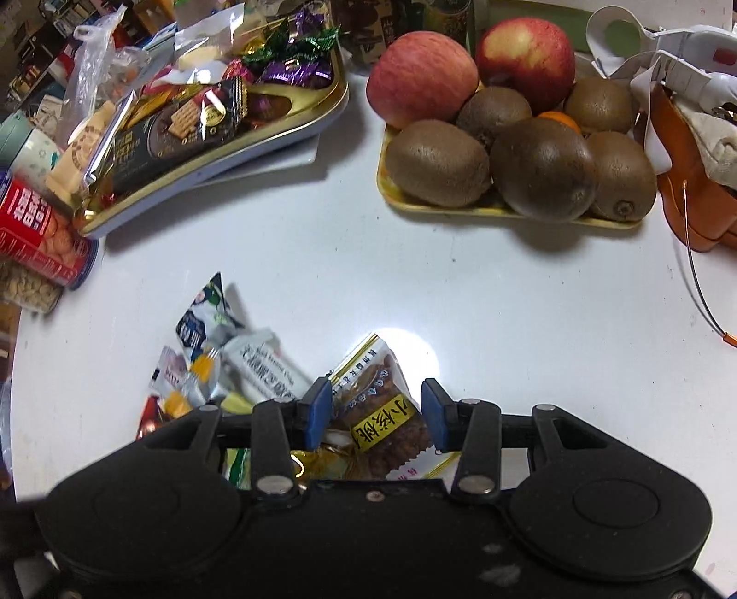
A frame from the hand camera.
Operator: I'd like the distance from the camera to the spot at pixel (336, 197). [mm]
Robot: 237 millimeters
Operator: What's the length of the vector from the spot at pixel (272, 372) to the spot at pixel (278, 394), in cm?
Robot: 1.4 centimeters
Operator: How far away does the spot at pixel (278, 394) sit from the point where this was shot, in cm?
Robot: 17.4 centimeters
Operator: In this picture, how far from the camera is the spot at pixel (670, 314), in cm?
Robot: 16.2 centimeters
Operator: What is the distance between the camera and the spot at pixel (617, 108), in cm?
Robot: 16.9 centimeters
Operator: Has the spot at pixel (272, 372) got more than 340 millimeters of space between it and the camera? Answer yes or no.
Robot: no
